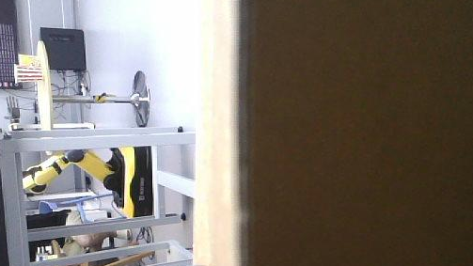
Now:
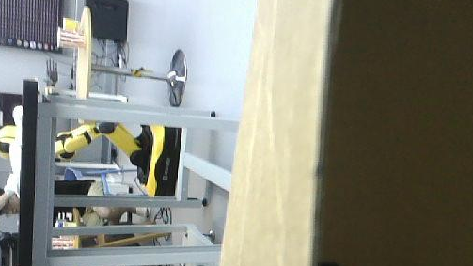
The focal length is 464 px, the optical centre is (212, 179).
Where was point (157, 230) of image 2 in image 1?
[141, 251]
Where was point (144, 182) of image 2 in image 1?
[121, 205]
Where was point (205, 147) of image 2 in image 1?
[177, 162]
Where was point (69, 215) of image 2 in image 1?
[48, 248]
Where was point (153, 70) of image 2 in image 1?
[116, 93]
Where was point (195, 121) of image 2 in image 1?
[163, 138]
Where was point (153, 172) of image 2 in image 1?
[129, 194]
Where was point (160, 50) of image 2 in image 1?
[120, 74]
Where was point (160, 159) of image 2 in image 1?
[134, 180]
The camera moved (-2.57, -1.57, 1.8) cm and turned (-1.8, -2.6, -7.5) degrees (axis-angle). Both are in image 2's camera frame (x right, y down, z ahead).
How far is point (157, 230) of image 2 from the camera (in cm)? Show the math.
Same point in image 1: (141, 251)
Lens distortion: small
With the camera's turn undone = (141, 251) rotated by (1.8, 2.6, 7.5) degrees = (155, 227)
Disparity in y = 227 - 230 = -3 px, too small to triangulate
Depth by eye ≈ 329.0 cm
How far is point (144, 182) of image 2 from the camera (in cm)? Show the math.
Same point in image 1: (121, 205)
Lens distortion: small
With the camera's turn undone = (121, 205) rotated by (1.8, 2.6, 7.5) degrees = (141, 180)
Disparity in x = 141 - 144 = -3 px, too small to triangulate
Depth by eye ≈ 367.3 cm
